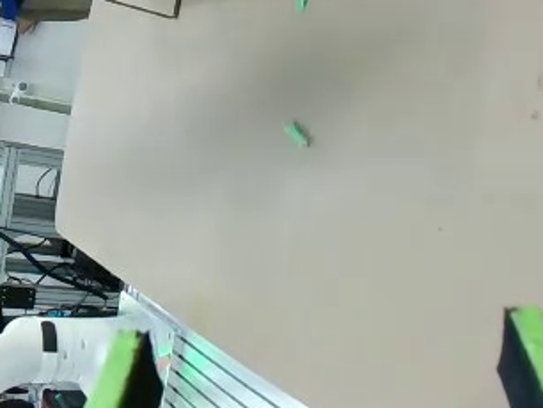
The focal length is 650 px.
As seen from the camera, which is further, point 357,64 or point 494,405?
point 357,64

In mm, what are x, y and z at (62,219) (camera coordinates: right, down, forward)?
(-374, 30, 1122)

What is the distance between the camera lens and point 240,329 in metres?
0.641

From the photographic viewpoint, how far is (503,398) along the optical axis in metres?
0.388

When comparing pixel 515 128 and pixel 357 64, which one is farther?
pixel 357 64

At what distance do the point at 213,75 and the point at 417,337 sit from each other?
0.402m

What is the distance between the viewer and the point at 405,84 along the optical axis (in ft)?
1.589

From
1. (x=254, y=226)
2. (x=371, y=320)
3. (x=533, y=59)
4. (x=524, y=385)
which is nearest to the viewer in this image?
(x=524, y=385)

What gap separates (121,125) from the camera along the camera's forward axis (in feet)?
3.057

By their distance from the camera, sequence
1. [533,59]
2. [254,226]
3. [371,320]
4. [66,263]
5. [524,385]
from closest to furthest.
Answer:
[524,385] < [533,59] < [371,320] < [254,226] < [66,263]

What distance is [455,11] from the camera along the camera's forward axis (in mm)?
446

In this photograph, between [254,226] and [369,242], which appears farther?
[254,226]

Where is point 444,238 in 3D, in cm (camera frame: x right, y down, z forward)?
(12.2, 2.5, 44.4)

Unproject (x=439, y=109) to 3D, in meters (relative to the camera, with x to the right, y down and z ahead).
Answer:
(0.122, -0.068, 0.456)

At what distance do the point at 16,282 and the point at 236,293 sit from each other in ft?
6.616

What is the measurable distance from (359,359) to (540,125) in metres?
0.229

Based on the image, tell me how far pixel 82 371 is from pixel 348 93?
27.77 inches

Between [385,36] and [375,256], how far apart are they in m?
0.176

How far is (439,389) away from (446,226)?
11.5 centimetres

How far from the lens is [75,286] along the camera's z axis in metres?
2.551

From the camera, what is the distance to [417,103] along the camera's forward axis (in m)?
0.472

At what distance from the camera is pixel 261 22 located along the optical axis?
25.83 inches

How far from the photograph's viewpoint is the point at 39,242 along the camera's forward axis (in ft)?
8.124
